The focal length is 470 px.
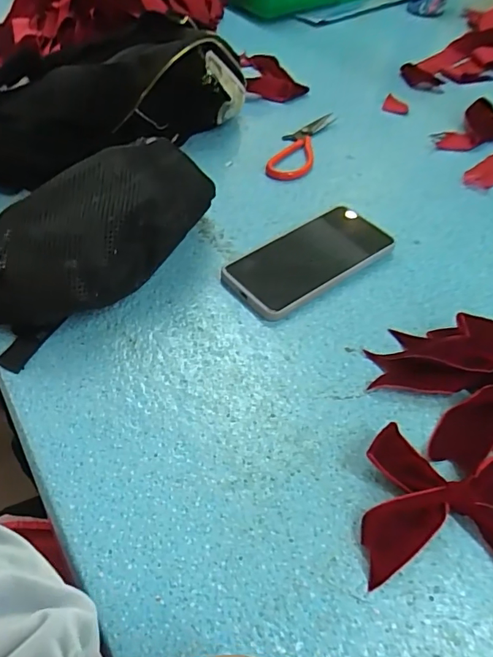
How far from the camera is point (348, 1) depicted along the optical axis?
94.1cm

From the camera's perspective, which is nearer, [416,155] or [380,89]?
[416,155]

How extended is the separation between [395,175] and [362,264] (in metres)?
0.173

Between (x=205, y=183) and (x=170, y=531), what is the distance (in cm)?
32.0

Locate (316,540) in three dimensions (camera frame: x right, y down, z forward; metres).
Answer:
(0.043, 0.139, 0.306)

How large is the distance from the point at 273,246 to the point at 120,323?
170mm

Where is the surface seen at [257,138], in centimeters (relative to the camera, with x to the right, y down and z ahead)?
(0.8, -23.0, 61.9)

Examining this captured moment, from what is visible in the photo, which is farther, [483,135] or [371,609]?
[483,135]

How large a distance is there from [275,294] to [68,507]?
0.249 metres

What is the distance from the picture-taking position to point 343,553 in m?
0.304

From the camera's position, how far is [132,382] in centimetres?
37.1

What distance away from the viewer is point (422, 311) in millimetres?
454

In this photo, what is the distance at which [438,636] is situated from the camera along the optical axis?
0.279 meters

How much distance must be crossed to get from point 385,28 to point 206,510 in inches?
36.31

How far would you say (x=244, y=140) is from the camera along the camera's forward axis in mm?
616

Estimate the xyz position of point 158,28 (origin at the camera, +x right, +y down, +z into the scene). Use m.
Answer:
(-0.104, -0.332, 0.552)

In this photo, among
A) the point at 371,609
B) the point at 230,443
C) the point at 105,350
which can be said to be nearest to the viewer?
the point at 371,609

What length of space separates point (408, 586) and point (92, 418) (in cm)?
24.0

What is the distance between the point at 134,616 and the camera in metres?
0.261

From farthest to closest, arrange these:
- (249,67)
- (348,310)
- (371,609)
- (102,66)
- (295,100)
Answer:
(249,67) → (295,100) → (102,66) → (348,310) → (371,609)

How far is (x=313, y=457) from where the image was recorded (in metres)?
0.345

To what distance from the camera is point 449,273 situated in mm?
485
